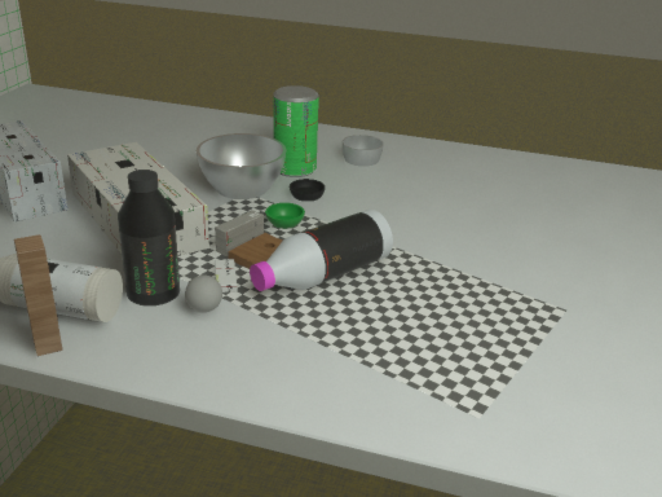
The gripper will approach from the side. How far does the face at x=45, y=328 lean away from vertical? 0 deg
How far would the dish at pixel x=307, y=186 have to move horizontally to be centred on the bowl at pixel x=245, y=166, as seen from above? 0.095 metres
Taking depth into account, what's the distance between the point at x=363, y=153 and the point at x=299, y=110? 0.137 metres
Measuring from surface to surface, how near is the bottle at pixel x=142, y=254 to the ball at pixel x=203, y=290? 0.020 metres
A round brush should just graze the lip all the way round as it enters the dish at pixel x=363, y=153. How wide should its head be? 0.061 metres
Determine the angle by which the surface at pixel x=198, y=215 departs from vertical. 0 deg
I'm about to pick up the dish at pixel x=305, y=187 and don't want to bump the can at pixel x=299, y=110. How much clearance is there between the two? 0.033 metres
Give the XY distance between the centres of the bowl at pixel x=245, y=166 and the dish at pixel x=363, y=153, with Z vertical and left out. 0.215 metres
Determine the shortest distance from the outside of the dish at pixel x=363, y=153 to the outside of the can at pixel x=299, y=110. 0.049 metres
